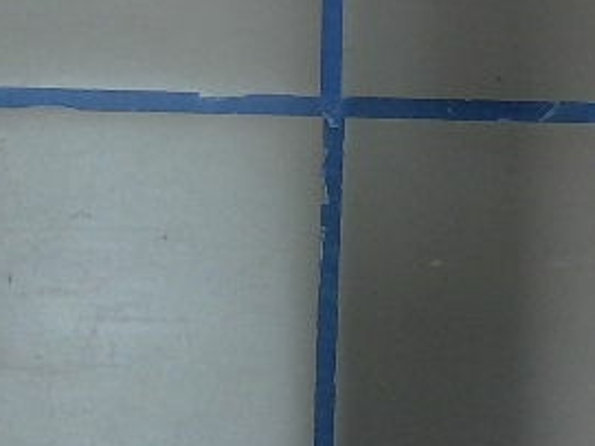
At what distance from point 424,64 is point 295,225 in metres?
0.098

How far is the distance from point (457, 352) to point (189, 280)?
13.4 centimetres

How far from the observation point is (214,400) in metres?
0.504

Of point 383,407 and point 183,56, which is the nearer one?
point 183,56

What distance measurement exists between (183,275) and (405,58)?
14.8 cm

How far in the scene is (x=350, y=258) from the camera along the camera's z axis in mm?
492

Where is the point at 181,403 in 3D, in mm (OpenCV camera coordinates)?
(-56, 86, 504)

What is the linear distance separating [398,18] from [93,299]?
19.8 centimetres

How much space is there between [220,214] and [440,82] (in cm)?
12.2

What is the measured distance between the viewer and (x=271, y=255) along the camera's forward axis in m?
0.491

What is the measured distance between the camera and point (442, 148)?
1.583 ft

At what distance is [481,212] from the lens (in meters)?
0.488

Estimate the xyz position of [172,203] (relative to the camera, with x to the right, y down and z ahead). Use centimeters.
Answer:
(-5.9, -1.0, 48.6)

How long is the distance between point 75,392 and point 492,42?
0.854ft

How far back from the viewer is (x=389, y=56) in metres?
0.475

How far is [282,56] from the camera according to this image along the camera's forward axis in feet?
1.556

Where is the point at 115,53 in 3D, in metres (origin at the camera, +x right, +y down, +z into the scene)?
(-0.085, -0.079, 0.474)

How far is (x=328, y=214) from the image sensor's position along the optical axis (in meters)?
0.488

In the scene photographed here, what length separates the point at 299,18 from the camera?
1.546 ft
